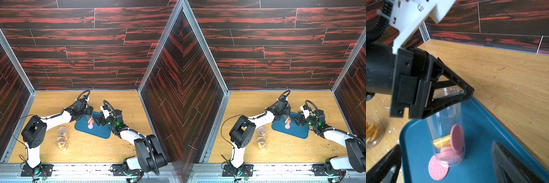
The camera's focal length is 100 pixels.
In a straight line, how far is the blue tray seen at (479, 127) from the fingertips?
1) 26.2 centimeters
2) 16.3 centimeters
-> 2
